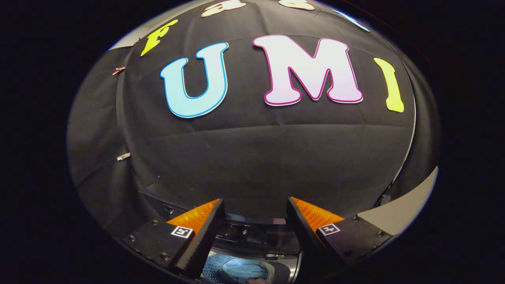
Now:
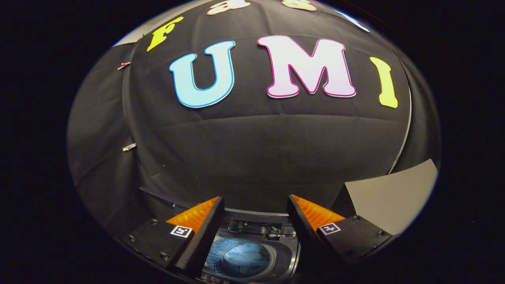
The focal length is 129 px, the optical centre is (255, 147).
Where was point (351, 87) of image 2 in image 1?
[357, 92]
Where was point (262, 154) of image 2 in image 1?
[261, 168]
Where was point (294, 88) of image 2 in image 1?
[295, 94]
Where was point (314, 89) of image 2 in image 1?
[318, 95]
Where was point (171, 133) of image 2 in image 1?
[164, 144]
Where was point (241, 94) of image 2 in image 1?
[235, 102]
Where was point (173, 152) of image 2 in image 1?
[167, 164]
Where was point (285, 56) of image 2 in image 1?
[284, 58]
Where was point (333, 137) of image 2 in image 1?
[338, 148]
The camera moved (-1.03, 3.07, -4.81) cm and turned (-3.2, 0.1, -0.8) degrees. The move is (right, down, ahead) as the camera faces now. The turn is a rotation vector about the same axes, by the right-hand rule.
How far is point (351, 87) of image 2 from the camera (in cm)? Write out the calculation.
In image 1: (357, 92)
Lens distortion: too large to triangulate
Depth ≈ 33.3 cm
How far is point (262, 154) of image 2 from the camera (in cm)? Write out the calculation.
In image 1: (261, 168)
Lens distortion: small
With the camera's turn undone = (261, 168) rotated by (3.2, -0.1, 0.8) degrees = (260, 161)
Shift in y = 161 - 154 = 7 px, too small to triangulate
Depth ≈ 52.3 cm
